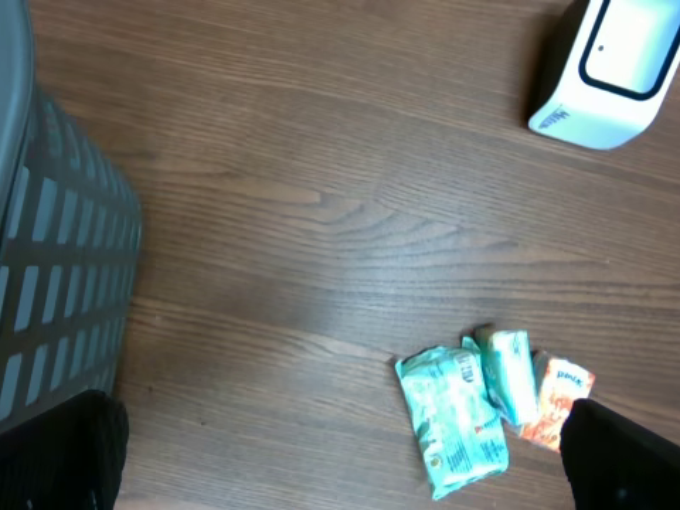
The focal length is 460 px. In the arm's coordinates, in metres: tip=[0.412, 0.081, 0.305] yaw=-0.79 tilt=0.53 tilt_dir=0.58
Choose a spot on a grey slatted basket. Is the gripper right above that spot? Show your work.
Grey slatted basket: pixel (12, 261)
Going straight down, the gripper lands at: (296, 315)
Offset right in the picture ≈ -0.109 m
Offset up in the picture ≈ 0.035 m
Picture right, in the arm's axes = (cos(yaw), sin(yaw)) = (cos(-0.79), sin(-0.79)) = (0.704, -0.710)
Picture up, in the arm's axes = (-sin(yaw), cos(yaw)) = (0.710, 0.704)
Move = offset right × picture right + offset up × picture up = -0.109 × (0.704, -0.710) + 0.035 × (0.710, 0.704) = (-0.052, 0.102) m
Goal = tip + move = (0.412, 0.081) + (-0.052, 0.102) = (0.360, 0.183) m
Length of the move = √((-0.052)² + 0.102²) = 0.114 m
Lined up (within 0.02 m)? 0.114 ≥ 0.02, so no
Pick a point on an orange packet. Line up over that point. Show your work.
Orange packet: pixel (565, 381)
Going straight down, the gripper lands at: (296, 315)
Offset right in the picture ≈ 0.231 m
Offset up in the picture ≈ -0.054 m
Picture right, in the arm's axes = (cos(yaw), sin(yaw)) = (cos(-0.79), sin(-0.79)) = (0.704, -0.710)
Picture up, in the arm's axes = (-sin(yaw), cos(yaw)) = (0.710, 0.704)
Move = offset right × picture right + offset up × picture up = 0.231 × (0.704, -0.710) + (-0.054) × (0.710, 0.704) = (0.124, -0.202) m
Goal = tip + move = (0.412, 0.081) + (0.124, -0.202) = (0.536, -0.121) m
Length of the move = √(0.124² + (-0.202)²) = 0.237 m
Already lined up (within 0.02 m)? 0.237 ≥ 0.02, so no
